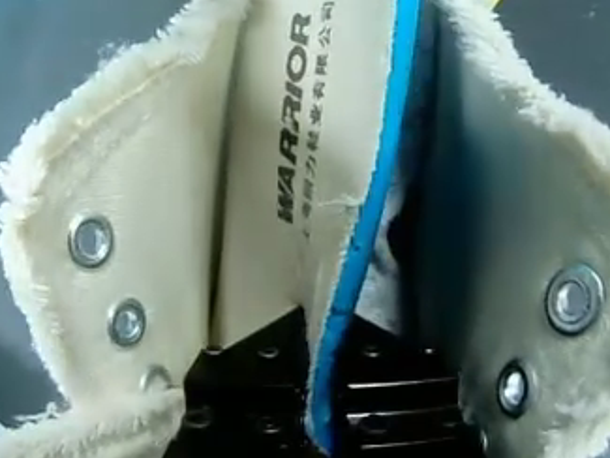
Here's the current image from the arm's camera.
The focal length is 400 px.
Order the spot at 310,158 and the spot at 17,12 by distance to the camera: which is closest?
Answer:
The spot at 310,158.
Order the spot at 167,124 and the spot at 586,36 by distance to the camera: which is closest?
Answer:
The spot at 167,124.
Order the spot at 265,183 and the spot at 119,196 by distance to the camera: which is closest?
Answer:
The spot at 119,196.
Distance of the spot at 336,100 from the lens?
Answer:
8.4 cm.
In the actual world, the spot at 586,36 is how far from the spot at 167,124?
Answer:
15.0 cm.
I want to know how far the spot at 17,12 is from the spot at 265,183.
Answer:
22.4 cm.
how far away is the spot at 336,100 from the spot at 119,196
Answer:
5.1 cm.
